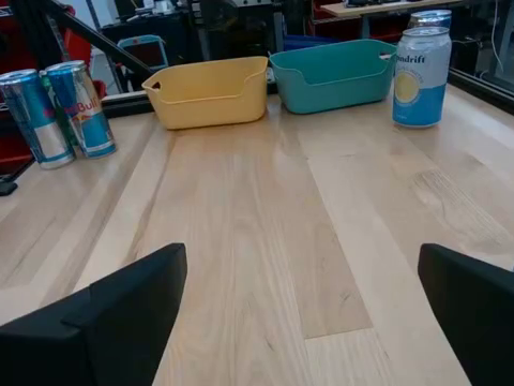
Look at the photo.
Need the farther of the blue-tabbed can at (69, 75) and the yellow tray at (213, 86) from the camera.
The yellow tray
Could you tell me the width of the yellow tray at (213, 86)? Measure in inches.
7 in
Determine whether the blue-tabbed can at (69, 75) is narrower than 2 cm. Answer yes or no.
No
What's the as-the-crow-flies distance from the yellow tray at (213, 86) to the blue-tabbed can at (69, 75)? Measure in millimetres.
249 mm
